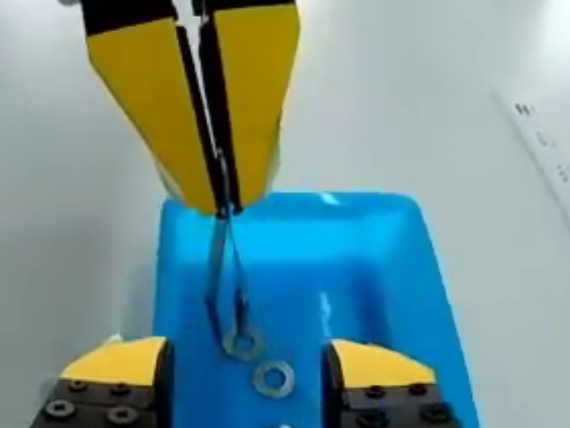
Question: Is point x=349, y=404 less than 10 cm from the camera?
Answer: yes

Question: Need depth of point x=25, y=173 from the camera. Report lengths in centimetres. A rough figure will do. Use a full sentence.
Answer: The camera is separated from point x=25, y=173 by 24 cm.

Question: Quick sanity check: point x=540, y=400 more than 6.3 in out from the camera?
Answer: yes

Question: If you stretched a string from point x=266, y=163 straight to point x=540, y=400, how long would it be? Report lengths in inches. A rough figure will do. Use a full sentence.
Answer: The distance separating point x=266, y=163 and point x=540, y=400 is roughly 9 in.

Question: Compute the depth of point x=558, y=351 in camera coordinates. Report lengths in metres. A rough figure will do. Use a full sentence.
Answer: The distance from the camera to point x=558, y=351 is 0.22 m.

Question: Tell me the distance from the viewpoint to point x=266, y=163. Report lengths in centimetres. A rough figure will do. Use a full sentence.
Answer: Seen from the camera, point x=266, y=163 lies at a depth of 10 cm.

